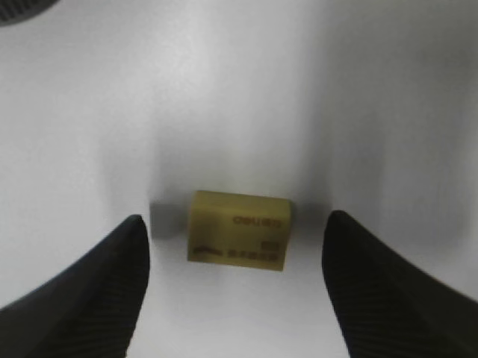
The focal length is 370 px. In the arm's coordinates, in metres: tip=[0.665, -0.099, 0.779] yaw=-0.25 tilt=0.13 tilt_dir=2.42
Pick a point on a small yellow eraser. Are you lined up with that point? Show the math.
Small yellow eraser: pixel (240, 230)
Spot straight below the gripper: (237, 242)
Error right in the image ≈ 0.002 m
Error up in the image ≈ 0.008 m
Image right, in the arm's axes = (cos(yaw), sin(yaw)) = (cos(-0.25), sin(-0.25)) = (0.969, -0.247)
Image up, in the arm's axes = (-sin(yaw), cos(yaw)) = (0.247, 0.969)
Move = error right * image right + error up * image up = 0.002 * (0.969, -0.247) + 0.008 * (0.247, 0.969) = (0.004, 0.007) m
Target = tip + move = (0.665, -0.099) + (0.004, 0.007) = (0.669, -0.092) m
Distance to move = sqrt(0.004^2 + 0.007^2) = 0.008 m
Lined up (within 0.02 m)? 0.008 < 0.02, so yes
